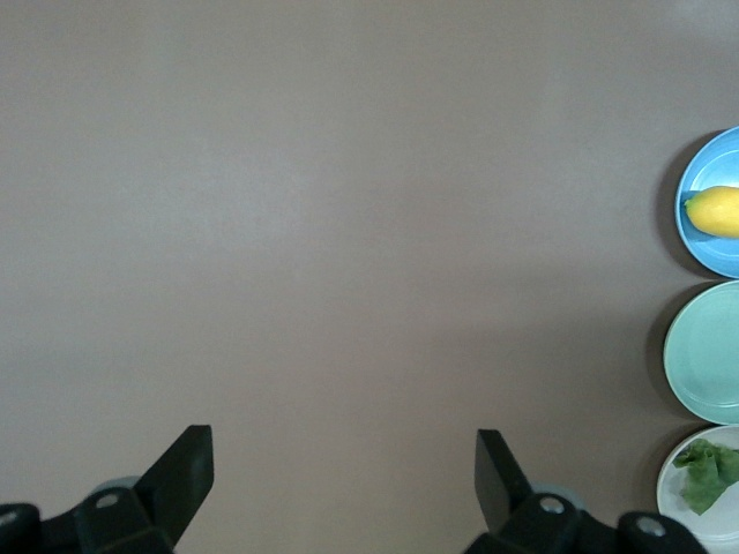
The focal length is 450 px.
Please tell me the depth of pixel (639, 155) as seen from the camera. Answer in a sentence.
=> The z-distance from the camera to pixel (639, 155) is 58.5 cm.
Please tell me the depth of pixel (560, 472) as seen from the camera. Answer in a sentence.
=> The picture puts pixel (560, 472) at a depth of 63.4 cm.
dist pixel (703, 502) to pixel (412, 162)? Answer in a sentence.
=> The straight-line distance between pixel (703, 502) and pixel (412, 162) is 62.6 cm.
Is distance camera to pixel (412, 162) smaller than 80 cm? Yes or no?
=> yes
